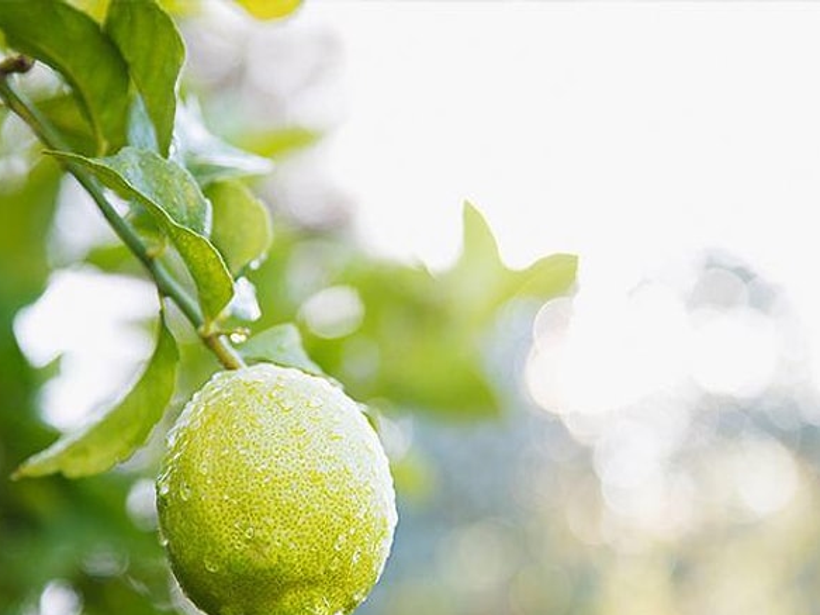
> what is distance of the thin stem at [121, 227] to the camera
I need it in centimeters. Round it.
53 centimeters
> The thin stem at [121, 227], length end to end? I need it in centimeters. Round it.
10 centimeters
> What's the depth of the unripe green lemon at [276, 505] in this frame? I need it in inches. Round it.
19 inches
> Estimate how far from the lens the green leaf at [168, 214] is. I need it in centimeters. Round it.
47 centimeters
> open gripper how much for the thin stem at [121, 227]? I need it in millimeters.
5 millimeters
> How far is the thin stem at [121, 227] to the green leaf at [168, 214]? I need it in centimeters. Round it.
6 centimeters
